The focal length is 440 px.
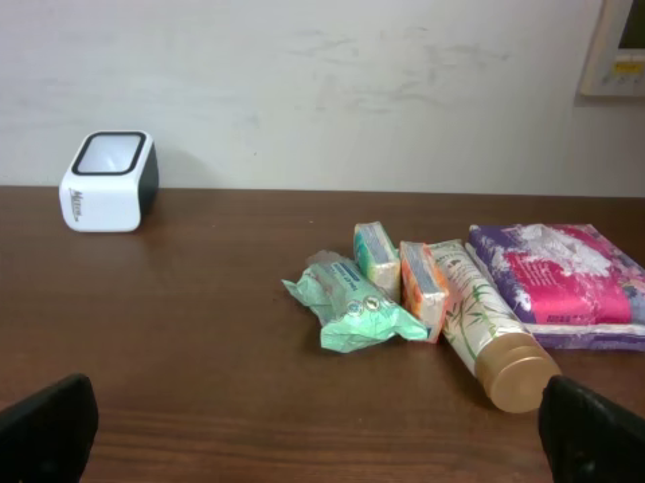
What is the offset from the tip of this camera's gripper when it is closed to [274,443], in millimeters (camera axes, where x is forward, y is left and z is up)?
(180, 28, -93)

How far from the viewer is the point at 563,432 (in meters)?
0.087

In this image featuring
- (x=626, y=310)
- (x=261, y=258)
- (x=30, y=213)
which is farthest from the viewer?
(x=30, y=213)

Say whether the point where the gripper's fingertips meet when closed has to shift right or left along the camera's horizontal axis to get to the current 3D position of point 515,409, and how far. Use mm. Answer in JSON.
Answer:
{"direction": "right", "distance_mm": 130}

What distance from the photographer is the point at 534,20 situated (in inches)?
21.08

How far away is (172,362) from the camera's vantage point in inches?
13.03

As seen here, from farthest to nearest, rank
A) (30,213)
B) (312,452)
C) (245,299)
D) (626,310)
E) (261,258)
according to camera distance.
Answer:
(30,213) > (261,258) > (245,299) > (626,310) > (312,452)

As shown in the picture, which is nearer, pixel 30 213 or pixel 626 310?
pixel 626 310

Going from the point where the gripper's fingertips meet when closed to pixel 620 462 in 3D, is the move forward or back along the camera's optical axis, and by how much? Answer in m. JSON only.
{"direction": "back", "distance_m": 0.023}

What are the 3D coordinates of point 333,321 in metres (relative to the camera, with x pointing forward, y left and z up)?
(0.317, -0.008, -0.058)

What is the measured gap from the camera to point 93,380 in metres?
0.314

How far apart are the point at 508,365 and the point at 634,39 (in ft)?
1.629

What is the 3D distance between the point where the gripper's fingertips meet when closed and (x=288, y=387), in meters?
0.232

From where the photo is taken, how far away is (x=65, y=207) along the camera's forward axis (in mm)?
491

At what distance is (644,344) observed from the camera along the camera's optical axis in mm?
347

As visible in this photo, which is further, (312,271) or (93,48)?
(93,48)

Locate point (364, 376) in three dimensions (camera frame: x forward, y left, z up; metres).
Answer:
(0.326, -0.031, -0.101)

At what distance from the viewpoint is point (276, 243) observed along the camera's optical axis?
0.494 meters

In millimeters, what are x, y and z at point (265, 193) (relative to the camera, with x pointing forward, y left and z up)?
(615, 81, 67)

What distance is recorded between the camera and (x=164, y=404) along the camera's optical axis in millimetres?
297

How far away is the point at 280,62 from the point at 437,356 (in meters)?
0.410

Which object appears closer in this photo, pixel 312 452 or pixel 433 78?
pixel 312 452

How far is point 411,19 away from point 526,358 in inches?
17.01

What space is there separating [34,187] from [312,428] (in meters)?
0.567

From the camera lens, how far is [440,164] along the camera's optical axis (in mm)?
626

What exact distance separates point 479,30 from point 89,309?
1.768 ft

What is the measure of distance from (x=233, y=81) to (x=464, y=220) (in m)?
0.350
